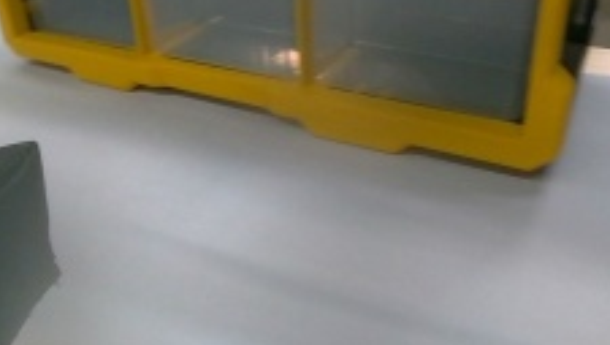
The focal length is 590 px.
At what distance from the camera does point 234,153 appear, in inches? 12.8 inches
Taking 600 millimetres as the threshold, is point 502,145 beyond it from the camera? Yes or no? No
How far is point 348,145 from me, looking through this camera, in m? 0.327 metres
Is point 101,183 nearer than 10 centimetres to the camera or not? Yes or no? No
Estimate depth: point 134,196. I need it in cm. 29.3 centimetres
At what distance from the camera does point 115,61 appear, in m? 0.384 metres
